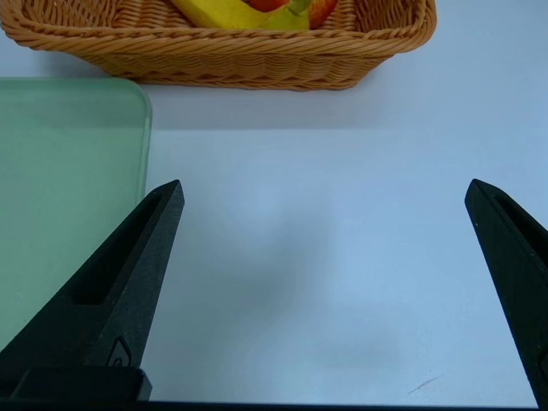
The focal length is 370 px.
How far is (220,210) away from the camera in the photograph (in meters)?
0.292

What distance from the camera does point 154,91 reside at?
1.097ft

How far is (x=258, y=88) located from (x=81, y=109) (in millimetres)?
152

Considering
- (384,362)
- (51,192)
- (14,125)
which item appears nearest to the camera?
(384,362)

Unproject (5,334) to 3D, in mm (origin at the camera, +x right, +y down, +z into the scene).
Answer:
(-182, 88, 257)

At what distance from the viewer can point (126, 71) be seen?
12.31 inches

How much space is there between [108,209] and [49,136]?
8.7 cm

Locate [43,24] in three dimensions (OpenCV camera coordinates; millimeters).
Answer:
(-150, -119, 248)

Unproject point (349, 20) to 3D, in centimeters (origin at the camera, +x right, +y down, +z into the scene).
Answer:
(7.4, -18.0, 35.8)

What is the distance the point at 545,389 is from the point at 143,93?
0.327m

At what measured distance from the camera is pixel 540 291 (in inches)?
2.99

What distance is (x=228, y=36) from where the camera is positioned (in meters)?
0.243

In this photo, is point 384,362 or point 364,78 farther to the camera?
point 364,78

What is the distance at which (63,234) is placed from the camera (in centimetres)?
28.4

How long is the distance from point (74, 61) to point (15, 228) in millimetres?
161

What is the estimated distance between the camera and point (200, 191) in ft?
0.979

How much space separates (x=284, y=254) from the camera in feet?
0.917

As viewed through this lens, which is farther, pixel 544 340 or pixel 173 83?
pixel 173 83

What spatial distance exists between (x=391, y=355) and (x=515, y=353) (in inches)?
3.52

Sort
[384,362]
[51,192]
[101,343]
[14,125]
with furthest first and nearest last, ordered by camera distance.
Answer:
1. [14,125]
2. [51,192]
3. [384,362]
4. [101,343]

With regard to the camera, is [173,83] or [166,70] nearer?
[166,70]

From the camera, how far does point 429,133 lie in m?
0.320

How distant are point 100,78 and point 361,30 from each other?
0.788 feet
